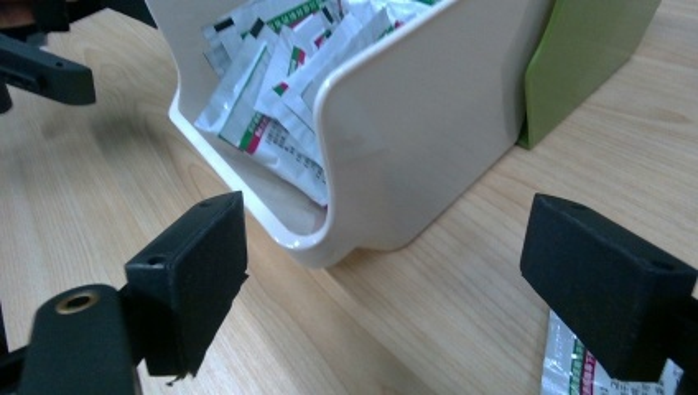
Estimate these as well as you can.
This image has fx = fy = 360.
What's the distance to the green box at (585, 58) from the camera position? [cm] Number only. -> 18.0
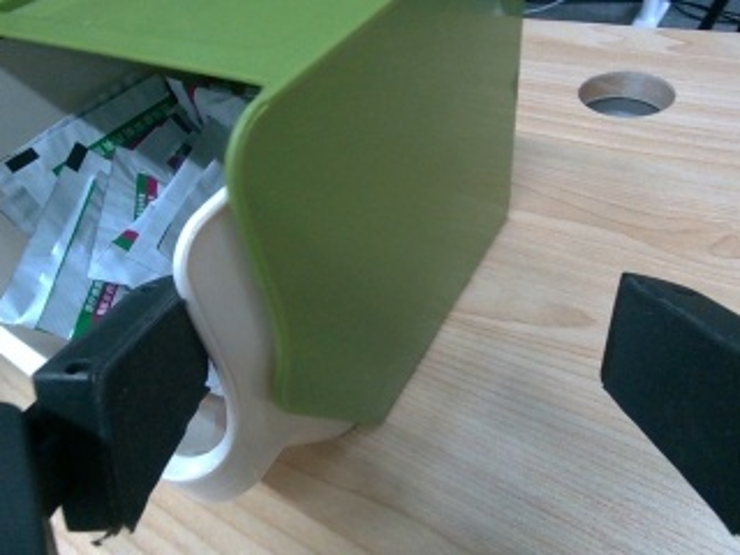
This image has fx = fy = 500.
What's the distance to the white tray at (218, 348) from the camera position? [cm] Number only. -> 8.9
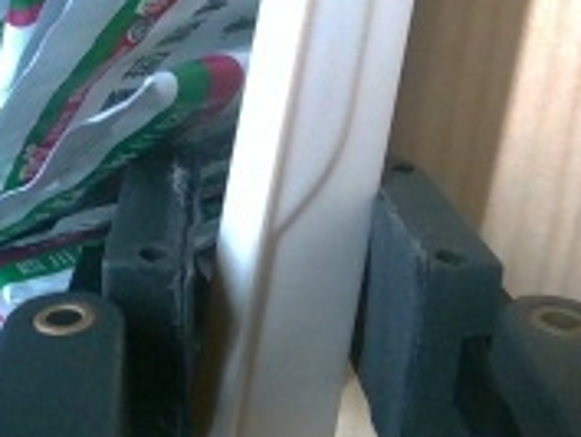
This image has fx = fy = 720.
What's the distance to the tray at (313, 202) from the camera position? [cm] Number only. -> 8.7
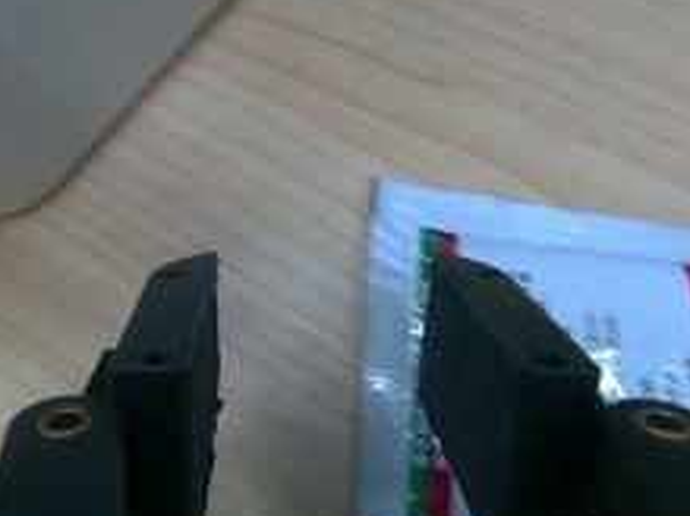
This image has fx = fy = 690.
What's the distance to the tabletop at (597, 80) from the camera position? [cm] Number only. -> 17.4
